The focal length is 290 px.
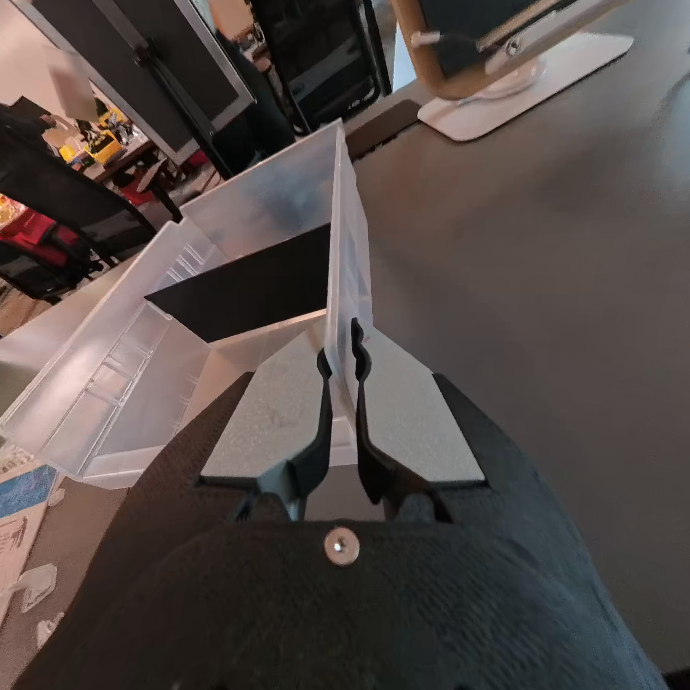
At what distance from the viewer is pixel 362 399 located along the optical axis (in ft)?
0.278

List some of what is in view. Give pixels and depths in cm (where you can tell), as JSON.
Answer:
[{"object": "black insert", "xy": [242, 287], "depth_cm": 25.4}, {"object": "clear bin wall", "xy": [347, 242]}, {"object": "grey-brown table", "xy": [523, 261], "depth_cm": 25.8}, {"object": "monitor stand", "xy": [523, 93], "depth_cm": 38.5}]

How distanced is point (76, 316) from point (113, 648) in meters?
0.794

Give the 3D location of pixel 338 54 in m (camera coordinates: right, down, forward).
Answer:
(-0.031, -1.446, 1.443)

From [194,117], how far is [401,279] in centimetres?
64.5

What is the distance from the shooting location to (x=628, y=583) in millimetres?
141

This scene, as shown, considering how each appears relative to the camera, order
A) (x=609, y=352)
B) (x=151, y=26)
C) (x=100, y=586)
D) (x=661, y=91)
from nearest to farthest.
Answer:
(x=100, y=586) < (x=609, y=352) < (x=661, y=91) < (x=151, y=26)

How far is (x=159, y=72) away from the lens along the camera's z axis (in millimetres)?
538

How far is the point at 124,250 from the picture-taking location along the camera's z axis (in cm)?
157.1

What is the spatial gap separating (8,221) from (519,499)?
3.023 metres

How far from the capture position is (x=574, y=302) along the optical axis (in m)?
0.222

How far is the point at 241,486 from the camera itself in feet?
0.207

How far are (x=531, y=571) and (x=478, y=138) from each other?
475mm

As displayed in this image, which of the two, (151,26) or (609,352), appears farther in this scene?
(151,26)

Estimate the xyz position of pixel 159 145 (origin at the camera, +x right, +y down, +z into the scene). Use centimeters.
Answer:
(-41.9, -45.0, 65.4)

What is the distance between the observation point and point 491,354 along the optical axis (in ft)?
0.744

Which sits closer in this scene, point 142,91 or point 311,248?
point 311,248

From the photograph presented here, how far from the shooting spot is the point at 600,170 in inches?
10.87
